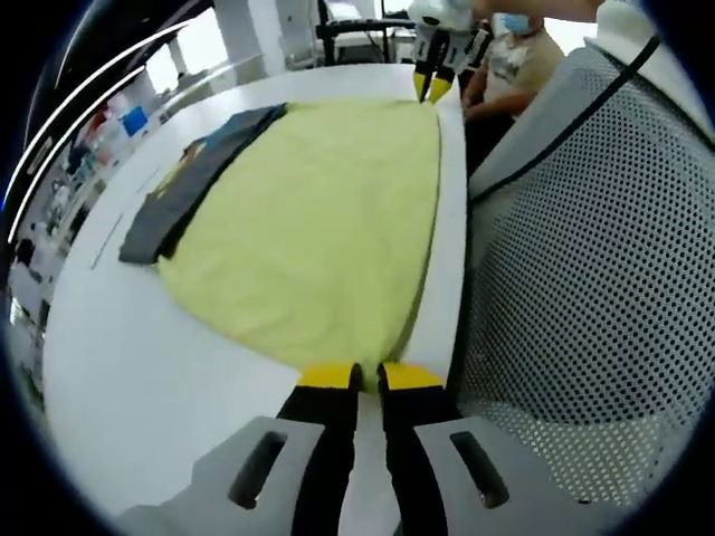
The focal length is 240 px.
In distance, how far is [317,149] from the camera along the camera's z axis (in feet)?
0.77

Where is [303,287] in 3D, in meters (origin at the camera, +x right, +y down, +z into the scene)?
(-0.041, 0.015, 0.149)

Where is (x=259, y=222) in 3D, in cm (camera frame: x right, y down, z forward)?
(-9.2, -3.5, 18.5)

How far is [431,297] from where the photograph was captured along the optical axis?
138 mm

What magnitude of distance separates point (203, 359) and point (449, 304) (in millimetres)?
171

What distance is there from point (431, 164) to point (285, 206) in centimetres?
13.7

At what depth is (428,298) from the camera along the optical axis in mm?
138

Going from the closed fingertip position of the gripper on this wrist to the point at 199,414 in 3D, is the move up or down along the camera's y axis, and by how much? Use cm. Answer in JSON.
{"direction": "down", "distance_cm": 5.4}

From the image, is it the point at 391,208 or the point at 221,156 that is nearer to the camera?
the point at 391,208

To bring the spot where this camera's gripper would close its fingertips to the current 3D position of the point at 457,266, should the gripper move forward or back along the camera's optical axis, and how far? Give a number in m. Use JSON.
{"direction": "forward", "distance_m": 0.022}

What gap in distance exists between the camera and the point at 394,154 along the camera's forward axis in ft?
0.70

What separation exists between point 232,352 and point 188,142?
0.51 metres

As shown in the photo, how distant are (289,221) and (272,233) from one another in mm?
17

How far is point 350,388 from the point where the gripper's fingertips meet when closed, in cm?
3.7

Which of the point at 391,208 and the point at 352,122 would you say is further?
the point at 352,122

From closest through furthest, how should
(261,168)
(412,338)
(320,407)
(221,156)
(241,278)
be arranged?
(320,407) → (412,338) → (241,278) → (261,168) → (221,156)

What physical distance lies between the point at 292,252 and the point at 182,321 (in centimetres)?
11.3

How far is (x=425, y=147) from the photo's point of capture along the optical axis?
8.53 inches

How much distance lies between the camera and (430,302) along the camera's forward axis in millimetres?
137

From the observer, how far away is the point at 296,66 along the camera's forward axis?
2184 millimetres

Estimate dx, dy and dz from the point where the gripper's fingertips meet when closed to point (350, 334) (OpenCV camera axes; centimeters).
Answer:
(-0.7, -1.0, 0.6)

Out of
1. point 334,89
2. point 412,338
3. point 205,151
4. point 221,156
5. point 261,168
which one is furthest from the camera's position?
point 334,89

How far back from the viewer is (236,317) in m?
0.14

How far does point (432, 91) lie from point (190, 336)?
398mm

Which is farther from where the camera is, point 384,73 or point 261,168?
point 384,73

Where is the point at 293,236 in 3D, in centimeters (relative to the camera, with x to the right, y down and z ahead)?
(-5.6, -2.1, 17.3)

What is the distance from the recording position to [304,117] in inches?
11.51
